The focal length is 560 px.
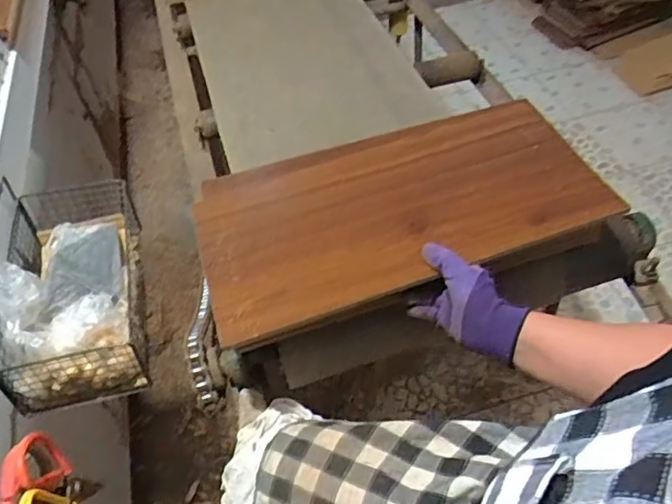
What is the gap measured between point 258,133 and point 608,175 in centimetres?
148.8

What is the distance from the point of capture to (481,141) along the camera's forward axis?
31.24 inches

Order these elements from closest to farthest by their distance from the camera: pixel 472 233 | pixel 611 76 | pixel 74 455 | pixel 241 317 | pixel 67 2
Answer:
1. pixel 241 317
2. pixel 472 233
3. pixel 74 455
4. pixel 67 2
5. pixel 611 76

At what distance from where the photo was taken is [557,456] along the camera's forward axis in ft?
1.02

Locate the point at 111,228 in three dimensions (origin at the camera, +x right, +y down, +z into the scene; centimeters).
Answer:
(-29.7, -3.1, 74.5)

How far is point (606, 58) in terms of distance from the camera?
8.468 feet

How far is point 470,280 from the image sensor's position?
600mm

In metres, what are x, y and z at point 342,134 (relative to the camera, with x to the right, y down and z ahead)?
(0.013, -0.229, 1.096)

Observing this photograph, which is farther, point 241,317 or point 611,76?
point 611,76

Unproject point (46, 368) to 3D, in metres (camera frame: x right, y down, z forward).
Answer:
(-0.287, 0.116, 0.558)

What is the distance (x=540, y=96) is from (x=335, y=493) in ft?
7.32

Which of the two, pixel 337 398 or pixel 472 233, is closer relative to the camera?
pixel 472 233

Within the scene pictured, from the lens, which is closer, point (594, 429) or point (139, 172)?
point (594, 429)

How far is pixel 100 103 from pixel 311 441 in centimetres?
161.4

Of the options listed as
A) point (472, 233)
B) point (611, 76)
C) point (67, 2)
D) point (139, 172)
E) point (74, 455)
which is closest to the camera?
point (472, 233)

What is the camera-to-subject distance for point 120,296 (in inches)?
24.89

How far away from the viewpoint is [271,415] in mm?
728

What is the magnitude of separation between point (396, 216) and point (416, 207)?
0.096 ft

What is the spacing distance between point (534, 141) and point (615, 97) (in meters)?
1.84

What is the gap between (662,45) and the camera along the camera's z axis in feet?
8.05

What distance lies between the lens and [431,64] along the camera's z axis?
114.1 cm

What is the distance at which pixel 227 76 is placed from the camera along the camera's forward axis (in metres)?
1.04

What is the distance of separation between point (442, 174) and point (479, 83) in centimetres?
54.9
